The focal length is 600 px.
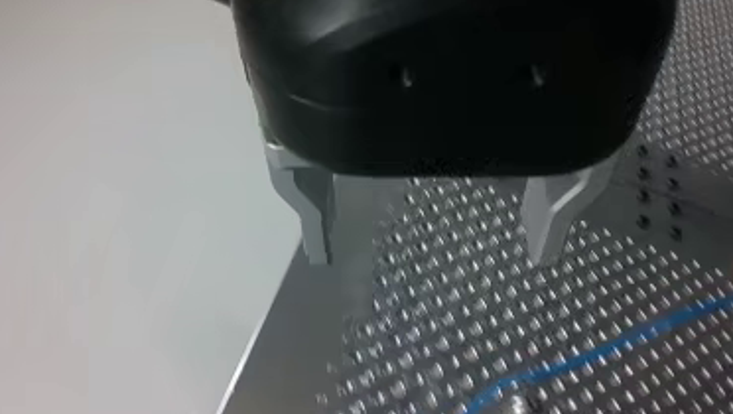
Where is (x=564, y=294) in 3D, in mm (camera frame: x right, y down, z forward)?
(145, 64, 434)

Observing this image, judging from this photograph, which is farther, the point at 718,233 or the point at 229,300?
the point at 718,233

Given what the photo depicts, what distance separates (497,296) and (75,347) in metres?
0.27

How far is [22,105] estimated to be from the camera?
460mm

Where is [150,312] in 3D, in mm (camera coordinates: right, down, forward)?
(-129, 63, 362)

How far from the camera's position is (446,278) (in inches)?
16.55

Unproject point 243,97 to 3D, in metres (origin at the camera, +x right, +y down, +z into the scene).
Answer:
(-0.106, -0.094, 0.522)

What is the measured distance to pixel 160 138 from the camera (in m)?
0.47

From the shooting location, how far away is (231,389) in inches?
13.46

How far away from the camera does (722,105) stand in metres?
0.63

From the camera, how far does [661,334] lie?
431 millimetres

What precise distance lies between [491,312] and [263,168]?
20.3 centimetres

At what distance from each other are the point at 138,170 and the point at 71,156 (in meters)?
0.05

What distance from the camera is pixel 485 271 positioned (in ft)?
1.41

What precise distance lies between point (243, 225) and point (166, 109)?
139 millimetres

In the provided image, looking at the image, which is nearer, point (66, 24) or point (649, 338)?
point (649, 338)

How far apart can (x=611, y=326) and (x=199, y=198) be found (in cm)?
31.0

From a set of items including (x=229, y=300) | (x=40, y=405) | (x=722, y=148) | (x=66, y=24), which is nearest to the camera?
(x=40, y=405)

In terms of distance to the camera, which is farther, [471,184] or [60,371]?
[471,184]

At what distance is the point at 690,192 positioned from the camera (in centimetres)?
53.4

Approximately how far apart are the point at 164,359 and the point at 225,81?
0.888 feet

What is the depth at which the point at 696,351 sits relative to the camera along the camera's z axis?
0.43 m

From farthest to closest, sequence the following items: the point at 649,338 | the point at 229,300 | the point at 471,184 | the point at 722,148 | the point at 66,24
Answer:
1. the point at 722,148
2. the point at 66,24
3. the point at 471,184
4. the point at 649,338
5. the point at 229,300
